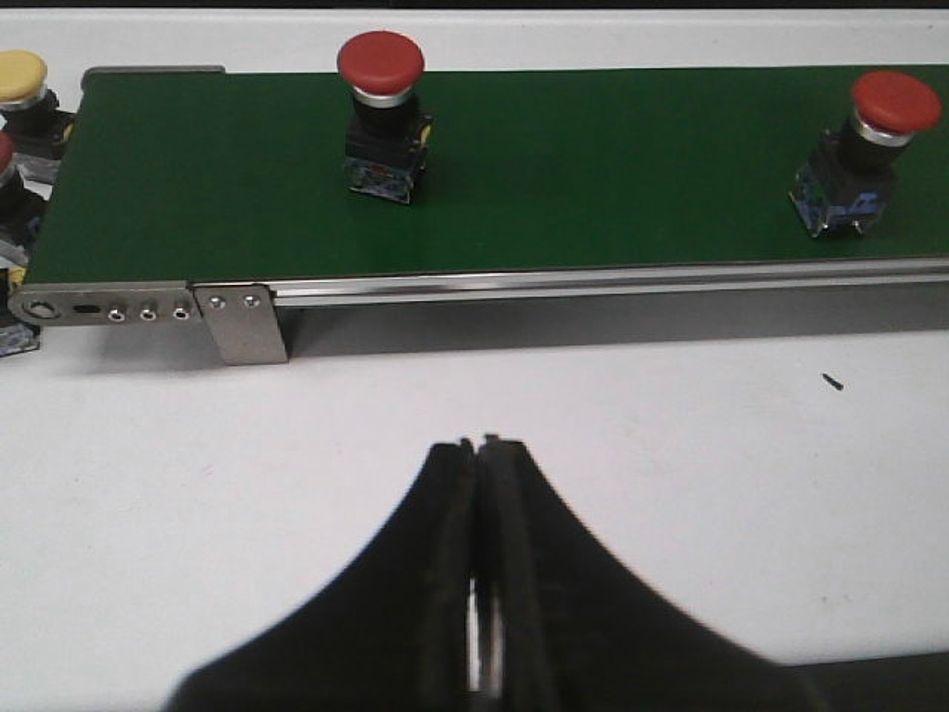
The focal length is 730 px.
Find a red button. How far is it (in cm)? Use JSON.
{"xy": [380, 63], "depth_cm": 31.4}
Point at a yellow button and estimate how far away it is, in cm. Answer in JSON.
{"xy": [21, 67], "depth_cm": 40.1}
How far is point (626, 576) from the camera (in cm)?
7.8
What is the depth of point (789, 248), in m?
0.365
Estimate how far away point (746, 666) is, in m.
0.061
